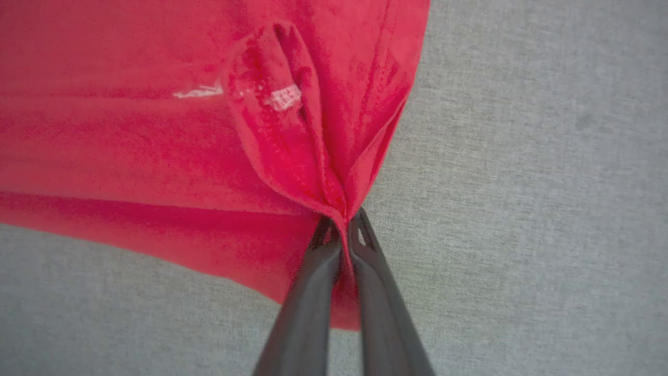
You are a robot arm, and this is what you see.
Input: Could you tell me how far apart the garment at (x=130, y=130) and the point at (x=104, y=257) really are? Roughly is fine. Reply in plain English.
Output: The estimated distance from the point at (x=104, y=257) to the garment at (x=130, y=130) is 7cm.
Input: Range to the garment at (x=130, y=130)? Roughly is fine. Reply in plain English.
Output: In camera coordinates, the garment at (x=130, y=130) has a depth of 12cm.
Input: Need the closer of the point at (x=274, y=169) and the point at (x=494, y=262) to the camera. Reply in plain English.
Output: Of the point at (x=274, y=169) and the point at (x=494, y=262), the one in front from the camera's view is the point at (x=274, y=169).
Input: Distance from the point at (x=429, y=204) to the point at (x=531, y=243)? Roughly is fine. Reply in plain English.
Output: Going straight from the point at (x=531, y=243) to the point at (x=429, y=204) covers 5cm.
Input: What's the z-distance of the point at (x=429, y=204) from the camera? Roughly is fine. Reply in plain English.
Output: From the lens, the point at (x=429, y=204) is about 12cm away.
